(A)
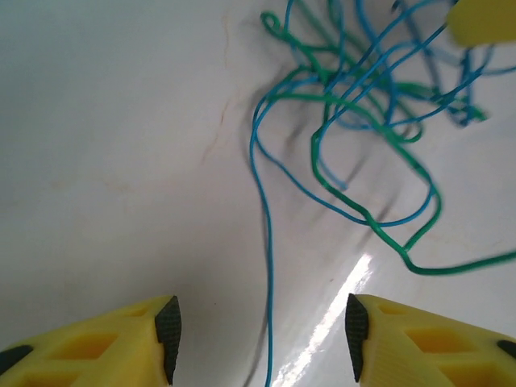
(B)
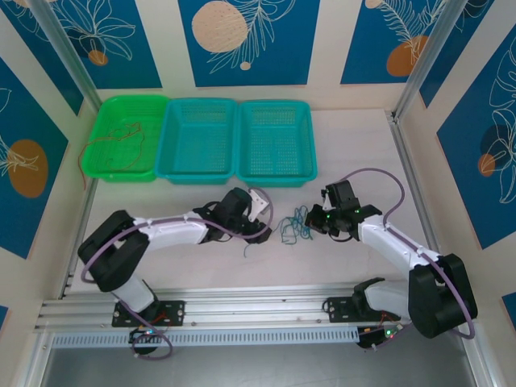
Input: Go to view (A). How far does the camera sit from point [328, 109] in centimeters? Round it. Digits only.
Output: 17
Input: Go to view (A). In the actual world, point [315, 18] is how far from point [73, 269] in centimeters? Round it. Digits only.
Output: 18
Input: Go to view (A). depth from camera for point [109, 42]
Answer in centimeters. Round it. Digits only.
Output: 15
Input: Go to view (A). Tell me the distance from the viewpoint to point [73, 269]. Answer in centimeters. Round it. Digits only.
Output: 13
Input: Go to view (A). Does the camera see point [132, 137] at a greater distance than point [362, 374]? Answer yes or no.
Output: yes
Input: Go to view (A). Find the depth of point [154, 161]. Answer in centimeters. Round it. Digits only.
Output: 14
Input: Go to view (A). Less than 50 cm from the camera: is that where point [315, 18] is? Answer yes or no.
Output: yes
